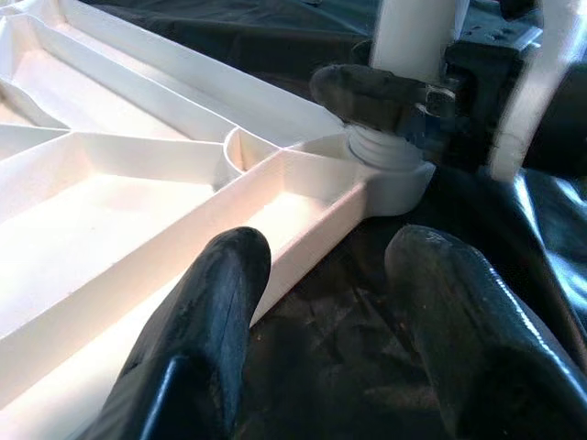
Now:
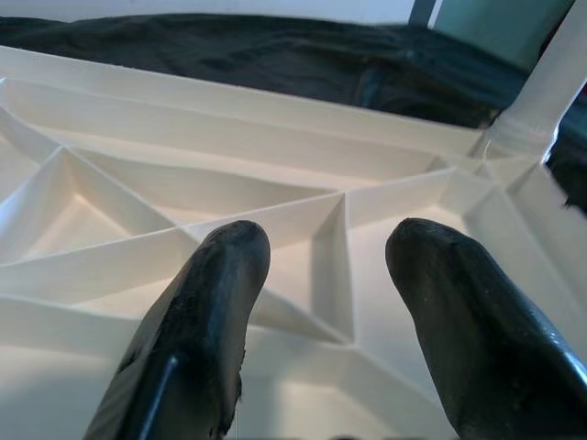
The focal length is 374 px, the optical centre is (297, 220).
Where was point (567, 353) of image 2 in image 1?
on the gripper
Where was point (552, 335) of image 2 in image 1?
on the gripper
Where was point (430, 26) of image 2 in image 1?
out of view
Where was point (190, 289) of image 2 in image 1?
on the gripper
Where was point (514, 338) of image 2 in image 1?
on the gripper
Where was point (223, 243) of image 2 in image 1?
on the gripper
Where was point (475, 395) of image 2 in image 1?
on the gripper
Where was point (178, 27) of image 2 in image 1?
out of view
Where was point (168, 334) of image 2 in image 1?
on the gripper
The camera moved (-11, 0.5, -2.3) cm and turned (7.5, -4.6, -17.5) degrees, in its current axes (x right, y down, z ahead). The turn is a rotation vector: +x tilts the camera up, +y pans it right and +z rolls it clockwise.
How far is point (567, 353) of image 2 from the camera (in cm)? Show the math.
Match in image 1: it moves with the camera, so can't triangulate
Estimated depth ≈ 5.7 cm
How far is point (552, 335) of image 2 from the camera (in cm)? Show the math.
Match in image 1: it moves with the camera, so can't triangulate
Estimated depth ≈ 5.8 cm
